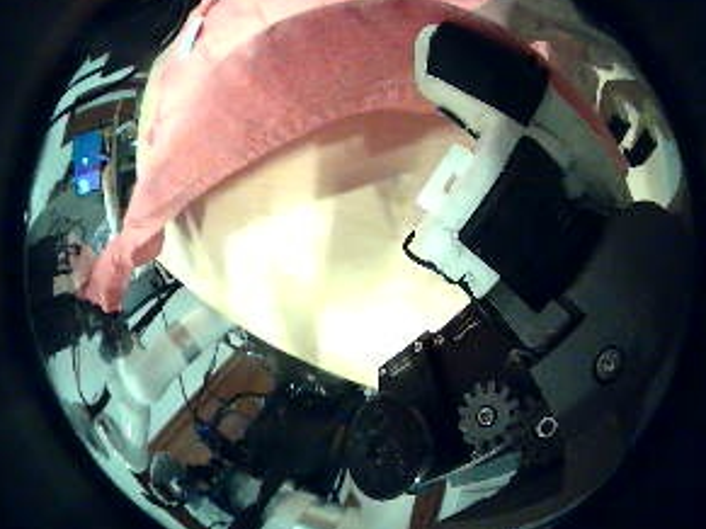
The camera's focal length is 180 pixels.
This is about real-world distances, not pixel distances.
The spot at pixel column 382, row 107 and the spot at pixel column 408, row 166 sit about 48 millimetres from each other.
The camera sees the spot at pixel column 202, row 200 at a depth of 206 millimetres.
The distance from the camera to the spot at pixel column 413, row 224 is 134 millimetres.
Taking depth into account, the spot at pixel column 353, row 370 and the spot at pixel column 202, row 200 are 330 millimetres apart.
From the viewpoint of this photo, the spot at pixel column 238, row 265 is 232 millimetres away.
